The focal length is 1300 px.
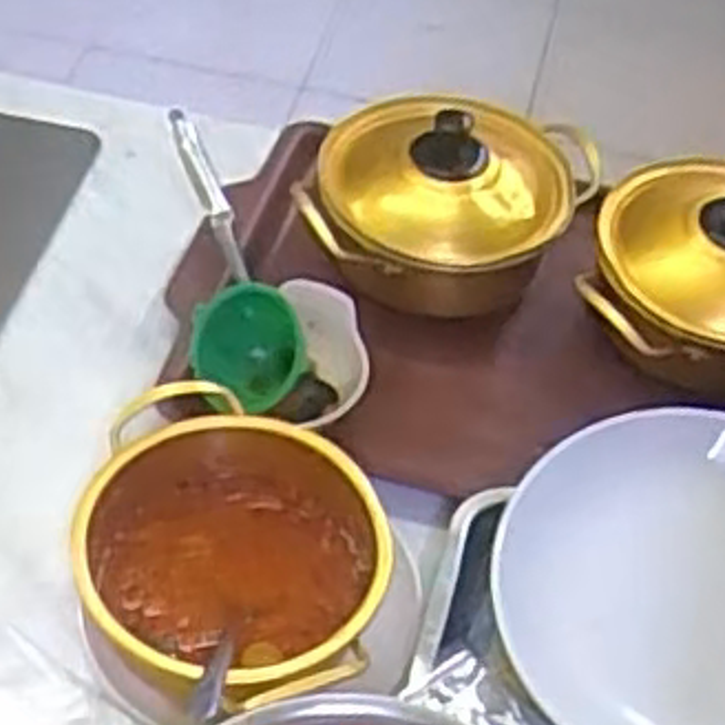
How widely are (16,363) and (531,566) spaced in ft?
1.220

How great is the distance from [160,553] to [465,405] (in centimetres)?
25.4

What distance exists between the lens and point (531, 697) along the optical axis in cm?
72.3

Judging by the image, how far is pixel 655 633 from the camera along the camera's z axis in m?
0.718

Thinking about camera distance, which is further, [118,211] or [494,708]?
[118,211]

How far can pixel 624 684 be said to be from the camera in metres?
0.712

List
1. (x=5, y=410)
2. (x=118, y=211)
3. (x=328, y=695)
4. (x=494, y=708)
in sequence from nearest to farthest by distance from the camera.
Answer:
(x=328, y=695) → (x=494, y=708) → (x=5, y=410) → (x=118, y=211)

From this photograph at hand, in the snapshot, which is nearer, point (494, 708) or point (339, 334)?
point (494, 708)

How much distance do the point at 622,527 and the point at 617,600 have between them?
4.3cm

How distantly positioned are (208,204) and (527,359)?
244 mm

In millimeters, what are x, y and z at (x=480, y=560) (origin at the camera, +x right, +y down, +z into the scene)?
(71, 119, 770)

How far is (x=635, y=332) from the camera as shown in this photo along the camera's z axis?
0.840 meters

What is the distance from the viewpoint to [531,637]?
730 mm

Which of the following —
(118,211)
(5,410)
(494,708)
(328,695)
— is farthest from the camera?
(118,211)

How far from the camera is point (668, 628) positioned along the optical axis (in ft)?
2.357

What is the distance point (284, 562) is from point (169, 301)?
0.730 feet

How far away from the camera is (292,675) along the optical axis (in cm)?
65.4

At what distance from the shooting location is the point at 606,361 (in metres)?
0.906

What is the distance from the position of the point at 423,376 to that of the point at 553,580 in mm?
208

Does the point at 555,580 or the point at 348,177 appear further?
the point at 348,177

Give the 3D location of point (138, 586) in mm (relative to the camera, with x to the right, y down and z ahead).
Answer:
(-129, 129, 732)

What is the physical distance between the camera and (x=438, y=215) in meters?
0.894

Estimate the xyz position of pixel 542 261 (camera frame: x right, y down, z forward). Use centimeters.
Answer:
(12.4, -6.7, 91.6)
